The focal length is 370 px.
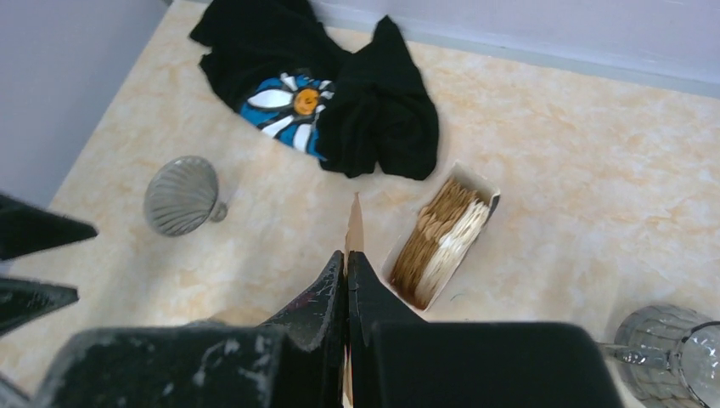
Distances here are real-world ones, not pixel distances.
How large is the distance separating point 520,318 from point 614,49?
0.37 meters

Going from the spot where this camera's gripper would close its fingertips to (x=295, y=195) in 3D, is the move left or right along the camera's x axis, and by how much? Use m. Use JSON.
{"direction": "left", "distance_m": 0.090}

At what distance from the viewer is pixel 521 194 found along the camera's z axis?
0.46 m

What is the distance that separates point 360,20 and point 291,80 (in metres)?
0.18

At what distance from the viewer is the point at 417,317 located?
0.261 feet

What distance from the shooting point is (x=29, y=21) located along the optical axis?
569mm

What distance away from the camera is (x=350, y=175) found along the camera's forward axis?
50.4cm

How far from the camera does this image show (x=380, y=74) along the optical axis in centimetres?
50.1

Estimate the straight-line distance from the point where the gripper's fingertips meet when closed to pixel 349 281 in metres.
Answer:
0.04

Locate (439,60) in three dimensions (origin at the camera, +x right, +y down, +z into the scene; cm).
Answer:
(11.9, -21.8, 54.9)

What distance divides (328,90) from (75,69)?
1.600ft

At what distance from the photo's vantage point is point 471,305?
43.6 cm

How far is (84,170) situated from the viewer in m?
0.64

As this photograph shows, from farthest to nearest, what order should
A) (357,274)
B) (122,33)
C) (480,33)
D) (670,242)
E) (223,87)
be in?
(122,33)
(223,87)
(480,33)
(670,242)
(357,274)

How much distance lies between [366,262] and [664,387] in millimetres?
364

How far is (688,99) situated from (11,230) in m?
0.74

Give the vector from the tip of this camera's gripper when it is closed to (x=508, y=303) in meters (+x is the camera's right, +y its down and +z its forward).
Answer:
(0.177, 0.092, 0.280)

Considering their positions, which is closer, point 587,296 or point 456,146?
point 587,296

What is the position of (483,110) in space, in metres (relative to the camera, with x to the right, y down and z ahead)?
(0.171, -0.134, 0.508)

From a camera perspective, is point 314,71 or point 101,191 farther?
point 101,191

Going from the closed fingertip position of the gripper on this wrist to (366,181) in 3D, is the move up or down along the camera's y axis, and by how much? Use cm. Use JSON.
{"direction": "up", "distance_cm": 5.5}

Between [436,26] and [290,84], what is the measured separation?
243 mm

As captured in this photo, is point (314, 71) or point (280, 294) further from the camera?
point (314, 71)

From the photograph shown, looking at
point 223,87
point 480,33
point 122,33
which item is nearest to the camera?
point 480,33

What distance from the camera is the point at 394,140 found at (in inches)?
18.66

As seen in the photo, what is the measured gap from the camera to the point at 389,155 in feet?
1.60

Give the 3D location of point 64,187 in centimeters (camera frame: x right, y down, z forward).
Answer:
(-51.6, -3.3, 63.4)
